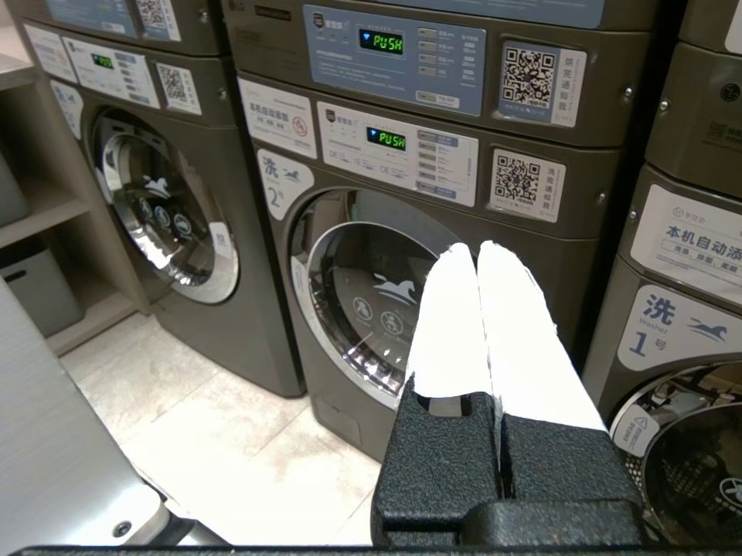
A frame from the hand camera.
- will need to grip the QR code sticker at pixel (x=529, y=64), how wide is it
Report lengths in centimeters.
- 6.1 centimetres
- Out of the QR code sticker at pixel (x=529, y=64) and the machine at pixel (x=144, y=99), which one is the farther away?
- The machine
